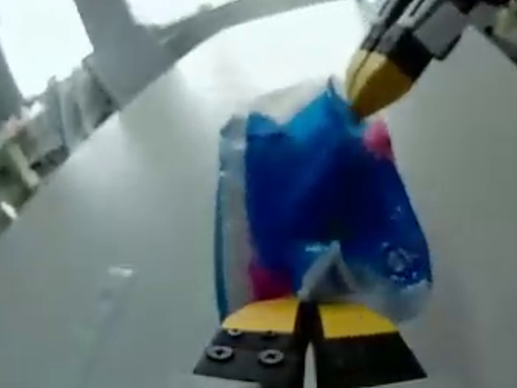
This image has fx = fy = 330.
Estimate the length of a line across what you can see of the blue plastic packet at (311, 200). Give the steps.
Real size: about 9.3 cm
Edge pixels: (217, 200), (408, 202)
Size in pixels = sqrt((408 - 217)^2 + (202 - 200)^2) = 191 px
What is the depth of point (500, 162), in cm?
33.3
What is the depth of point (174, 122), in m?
0.731
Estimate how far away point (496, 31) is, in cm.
131.3
